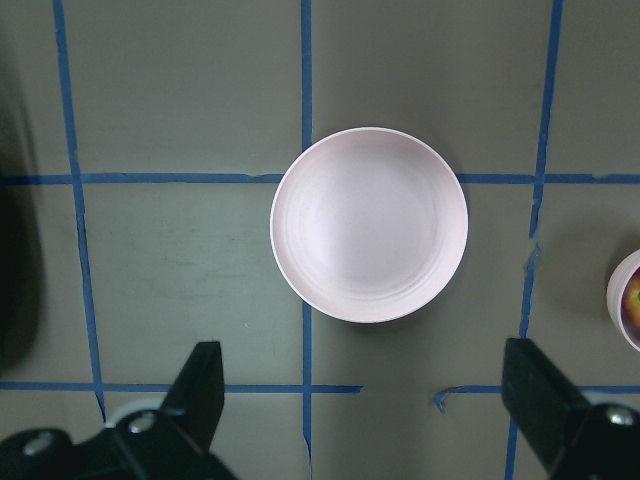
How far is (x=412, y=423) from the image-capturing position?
0.538 m

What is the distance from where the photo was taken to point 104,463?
3.72 inches

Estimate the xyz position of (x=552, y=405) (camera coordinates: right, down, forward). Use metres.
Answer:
(0.054, 0.040, 0.112)

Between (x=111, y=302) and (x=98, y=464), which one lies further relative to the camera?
(x=111, y=302)

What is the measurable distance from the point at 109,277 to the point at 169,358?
111 mm

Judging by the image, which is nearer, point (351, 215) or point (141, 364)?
point (351, 215)

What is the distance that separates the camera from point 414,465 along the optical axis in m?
0.549

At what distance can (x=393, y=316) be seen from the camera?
48.5 cm

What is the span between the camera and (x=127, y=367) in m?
0.525

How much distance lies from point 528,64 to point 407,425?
408 mm

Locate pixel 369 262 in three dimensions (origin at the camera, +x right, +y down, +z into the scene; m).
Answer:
(0.044, 0.026, 0.495)

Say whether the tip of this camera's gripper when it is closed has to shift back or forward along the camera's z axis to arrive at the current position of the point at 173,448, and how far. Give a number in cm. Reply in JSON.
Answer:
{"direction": "back", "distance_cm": 7.0}

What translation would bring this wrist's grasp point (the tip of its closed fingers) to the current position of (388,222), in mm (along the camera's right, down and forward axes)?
(51, -55, 327)

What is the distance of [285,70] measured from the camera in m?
0.460

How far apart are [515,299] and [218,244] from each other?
12.80 inches

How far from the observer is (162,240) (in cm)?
49.5

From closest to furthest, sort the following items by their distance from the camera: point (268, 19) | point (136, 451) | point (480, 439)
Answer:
point (136, 451), point (268, 19), point (480, 439)

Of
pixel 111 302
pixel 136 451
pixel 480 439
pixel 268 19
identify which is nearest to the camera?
pixel 136 451

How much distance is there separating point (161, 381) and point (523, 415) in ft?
1.575

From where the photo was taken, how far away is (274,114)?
1.537ft

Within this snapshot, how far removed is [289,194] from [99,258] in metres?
0.217

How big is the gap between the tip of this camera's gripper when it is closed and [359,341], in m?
0.367

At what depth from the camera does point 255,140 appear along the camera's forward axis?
1.554ft

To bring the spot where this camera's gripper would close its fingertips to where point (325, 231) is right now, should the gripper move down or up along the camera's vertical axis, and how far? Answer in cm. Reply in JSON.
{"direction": "up", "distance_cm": 4.6}

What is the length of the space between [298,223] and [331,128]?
102 mm

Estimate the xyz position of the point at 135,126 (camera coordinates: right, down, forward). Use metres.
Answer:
(-0.194, -0.113, 0.471)

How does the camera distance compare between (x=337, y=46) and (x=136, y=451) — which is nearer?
(x=136, y=451)
